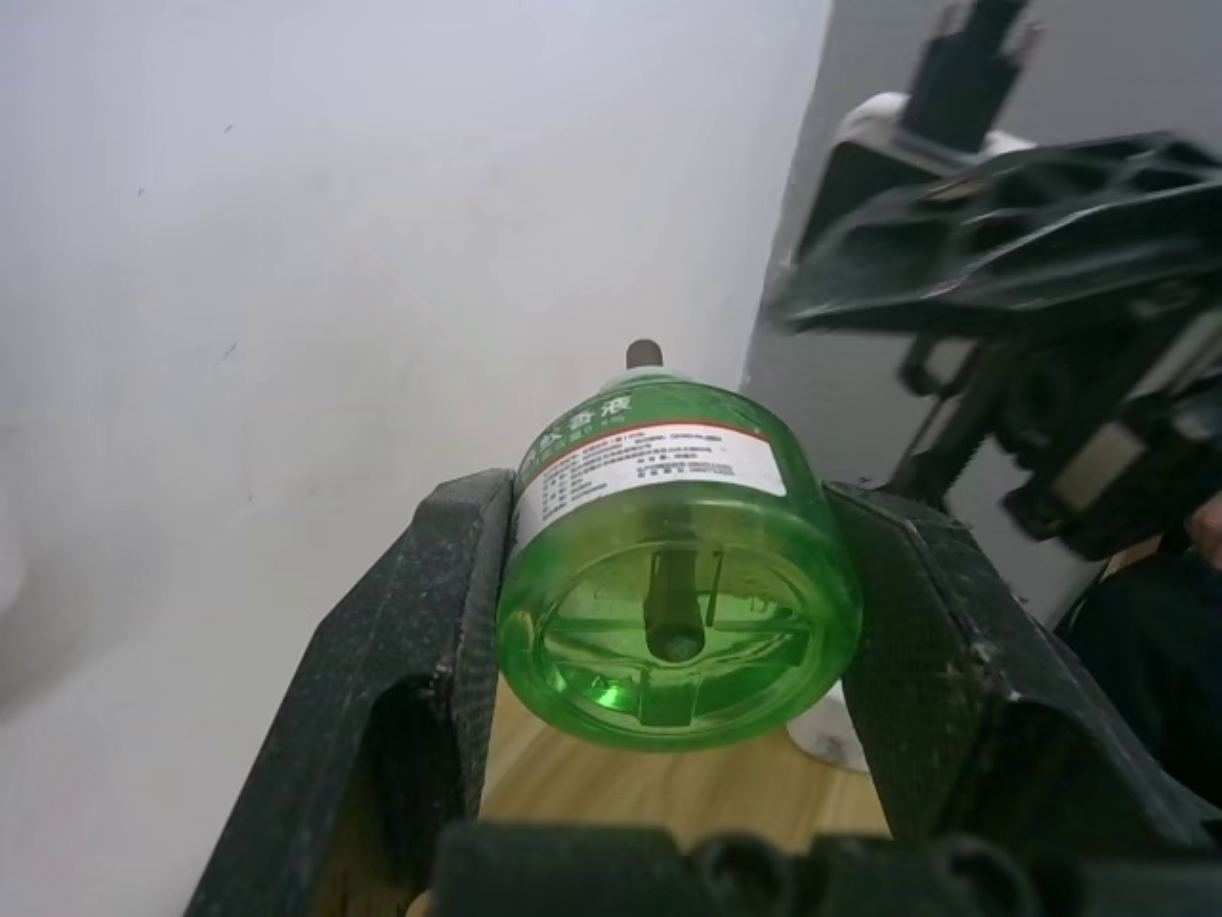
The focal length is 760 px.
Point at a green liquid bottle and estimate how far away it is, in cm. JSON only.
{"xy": [659, 593], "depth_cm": 8.3}
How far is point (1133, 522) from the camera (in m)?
0.144
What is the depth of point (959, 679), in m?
0.064
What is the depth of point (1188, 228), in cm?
10.3
